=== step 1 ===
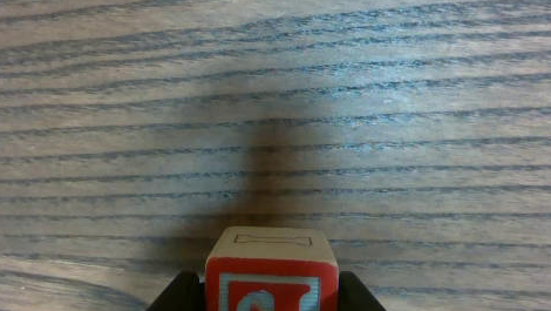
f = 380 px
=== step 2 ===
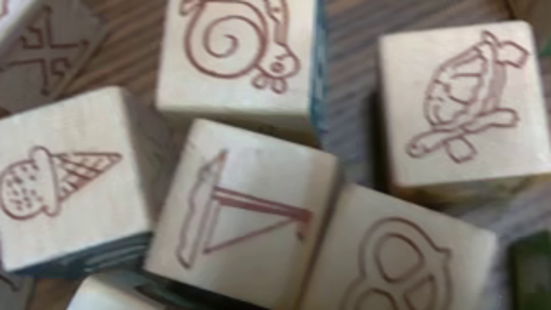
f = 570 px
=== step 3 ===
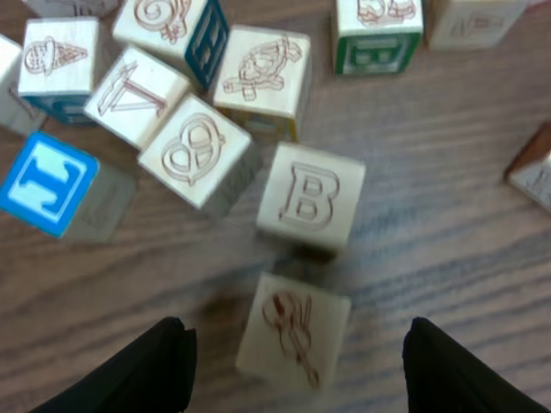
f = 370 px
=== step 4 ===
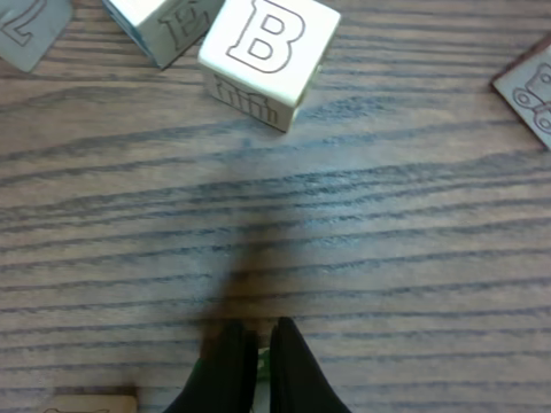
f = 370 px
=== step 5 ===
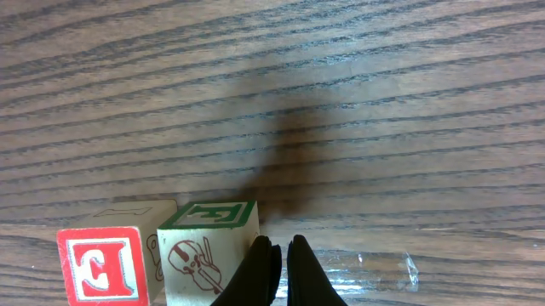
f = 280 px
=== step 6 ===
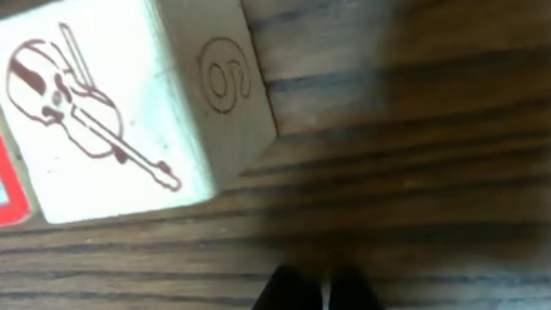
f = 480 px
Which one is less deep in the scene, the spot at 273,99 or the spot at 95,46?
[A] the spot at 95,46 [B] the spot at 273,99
A
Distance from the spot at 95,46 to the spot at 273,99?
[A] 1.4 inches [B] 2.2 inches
A
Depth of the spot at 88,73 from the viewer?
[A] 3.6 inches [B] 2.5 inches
B
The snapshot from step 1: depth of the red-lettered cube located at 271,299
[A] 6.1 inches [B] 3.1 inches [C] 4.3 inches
B
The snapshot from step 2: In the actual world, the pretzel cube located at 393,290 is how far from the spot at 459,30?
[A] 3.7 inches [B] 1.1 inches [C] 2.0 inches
C
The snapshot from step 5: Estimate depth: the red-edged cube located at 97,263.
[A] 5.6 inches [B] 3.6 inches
B
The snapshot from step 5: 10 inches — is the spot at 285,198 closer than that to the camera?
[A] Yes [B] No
A
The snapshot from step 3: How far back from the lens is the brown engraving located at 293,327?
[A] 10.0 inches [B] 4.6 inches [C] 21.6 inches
B
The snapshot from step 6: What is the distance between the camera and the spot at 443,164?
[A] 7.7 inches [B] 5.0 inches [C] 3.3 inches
C
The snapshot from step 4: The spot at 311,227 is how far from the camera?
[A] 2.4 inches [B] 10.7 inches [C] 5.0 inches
C
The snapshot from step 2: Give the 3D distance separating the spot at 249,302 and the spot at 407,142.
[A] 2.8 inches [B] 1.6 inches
B
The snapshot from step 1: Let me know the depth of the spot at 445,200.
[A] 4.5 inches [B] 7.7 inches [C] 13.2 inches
A
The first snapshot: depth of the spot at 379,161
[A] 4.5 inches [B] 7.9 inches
A
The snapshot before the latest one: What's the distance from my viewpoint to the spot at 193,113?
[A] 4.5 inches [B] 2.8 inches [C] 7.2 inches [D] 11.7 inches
A
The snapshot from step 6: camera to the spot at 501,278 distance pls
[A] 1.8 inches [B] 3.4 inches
B
